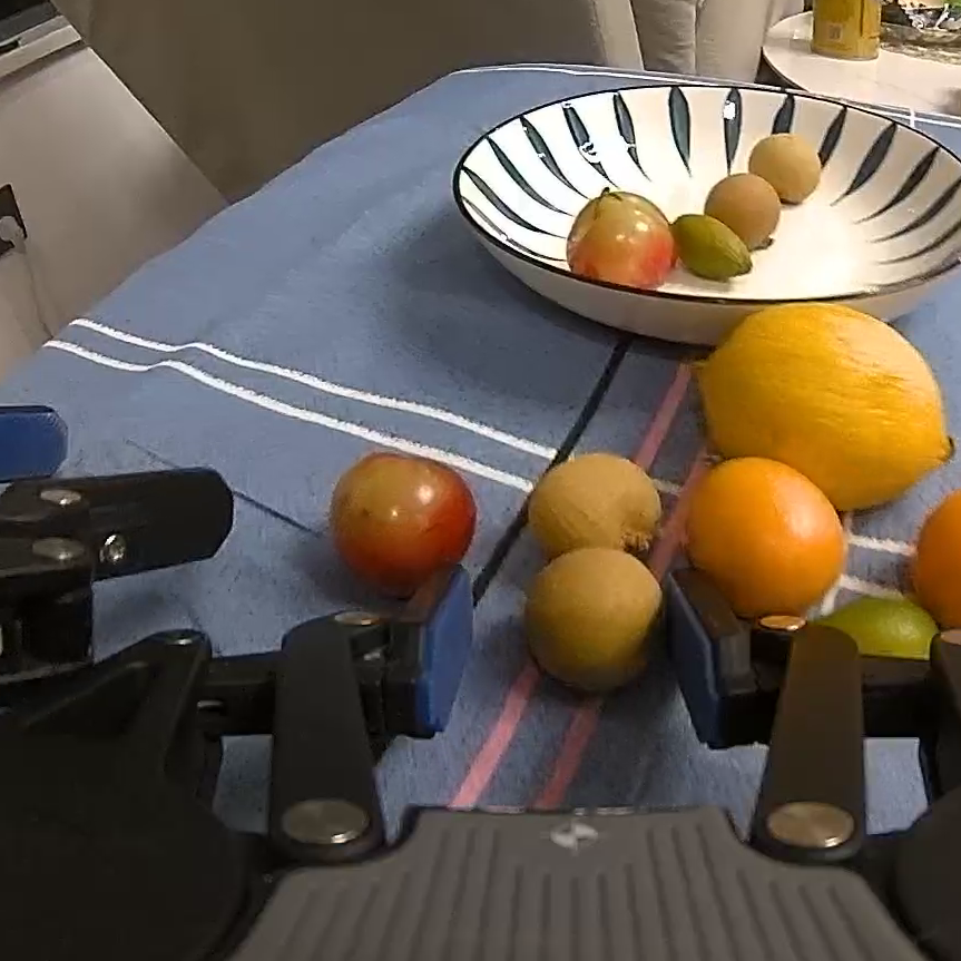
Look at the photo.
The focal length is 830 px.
the red fruit at (401, 520) how wide
In cm, please. Round it. Leave out the unit.
Answer: 3
Which object has the greater depth, the red-green fruit at (620, 239) or the big yellow citrus at (825, 403)?
Answer: red-green fruit
Please identify which of the lime at (880, 626) and the striped white bowl at (892, 225) is nearest the camera.
Answer: lime
Give me the range from the camera to the red fruit at (401, 520). In cm, please. Round it. Leave out the unit.
Answer: 17
How far do you reckon the striped white bowl at (892, 225) is from the big yellow citrus at (825, 403), in cm? Round it. Leave out the unit.
Answer: 15
Judging from the image, how far is the lime at (880, 626) from the red fruit at (401, 520), in cm? Round it. Leave out the unit.
Answer: 10
